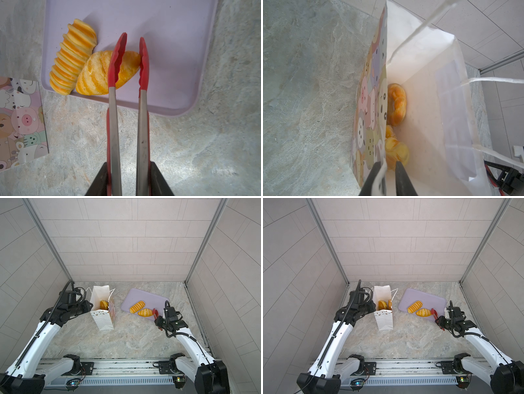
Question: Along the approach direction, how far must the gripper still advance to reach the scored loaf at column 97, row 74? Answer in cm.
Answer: 11.1 centimeters.

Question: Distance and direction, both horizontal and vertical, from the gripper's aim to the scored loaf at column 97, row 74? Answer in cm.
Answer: Left 4.7 centimeters, up 5.1 centimeters.

